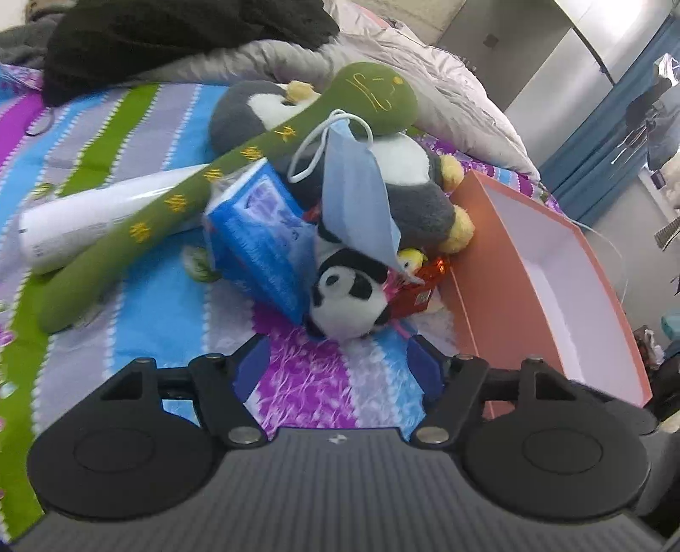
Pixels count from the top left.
Looking from the camera, how much further away is the salmon cardboard box @ (480,271) than the blue tissue pack @ (259,242)? Report lengths in mm.
Answer:
115 millimeters.
Which one is deeper in the image, the black garment @ (169,33) or the long green plush @ (238,156)?
Answer:
The black garment.
Say whether the small panda plush @ (349,292) sits closer to the lens than the fuzzy grey-and-white penguin plush @ (412,191) does. Write 1 for yes and 0 for no.
Answer:
1
I want to know how far the pleated blue face mask @ (357,199) is from the camera. Report lengths in mm.
Answer:
187 millimeters.
Estimate the real-world distance between the black garment @ (169,33) and the fuzzy grey-and-white penguin plush @ (412,191). Report lengths in mm.
Answer:
410 millimeters.
How far is point (567,264) from where the picture was taken? Report lengths in mm.
Answer:
481 millimeters.
is the white tube @ (98,221) closer than 500 millimeters to the camera
Write 1 for yes and 0 for no.
Answer:
1
In three-dimensional space, how far apart are the long green plush @ (238,156) and the white tube @ (98,221)? Report lengths in mm.
Answer:
133 millimeters.
